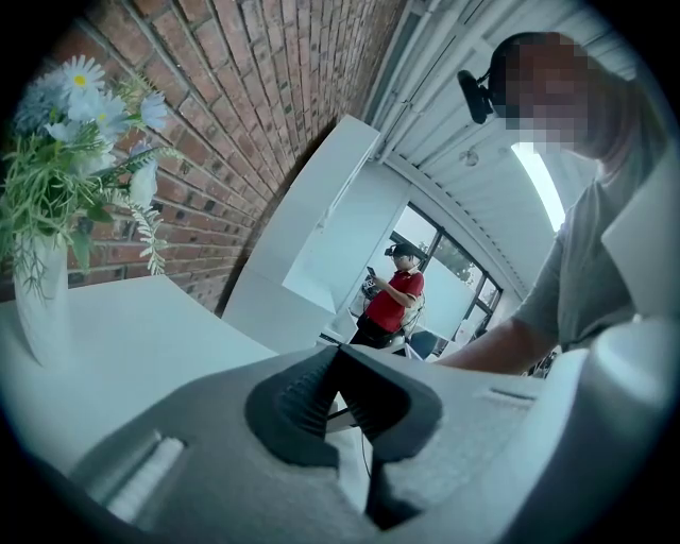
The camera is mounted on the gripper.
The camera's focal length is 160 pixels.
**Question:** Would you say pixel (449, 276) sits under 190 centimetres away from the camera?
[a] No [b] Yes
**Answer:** [a] No

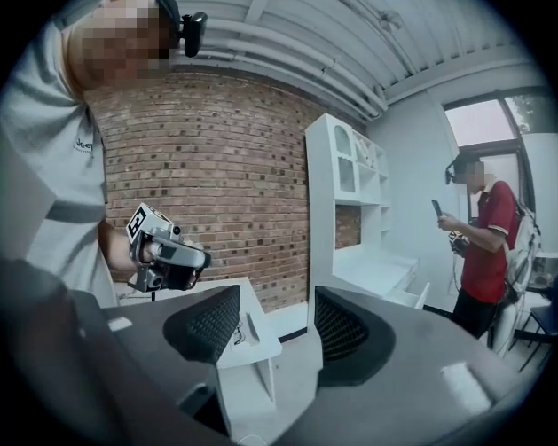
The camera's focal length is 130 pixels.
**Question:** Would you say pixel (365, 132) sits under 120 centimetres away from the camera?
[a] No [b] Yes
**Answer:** [a] No

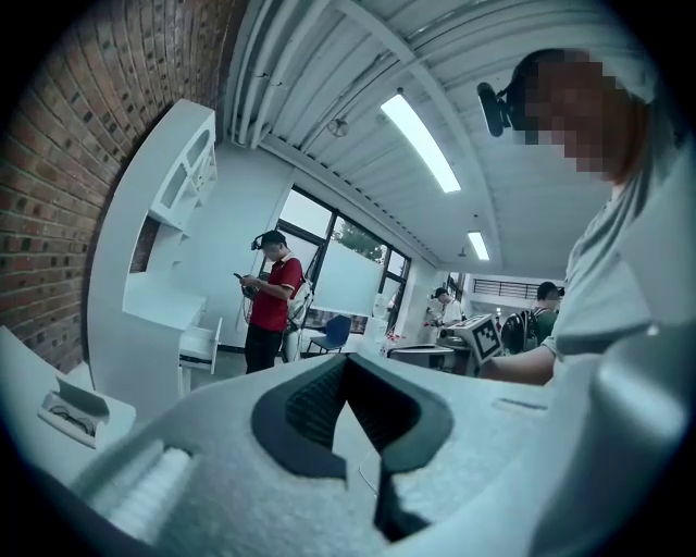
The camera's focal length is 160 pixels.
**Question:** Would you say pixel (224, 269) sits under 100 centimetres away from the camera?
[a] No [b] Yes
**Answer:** [a] No

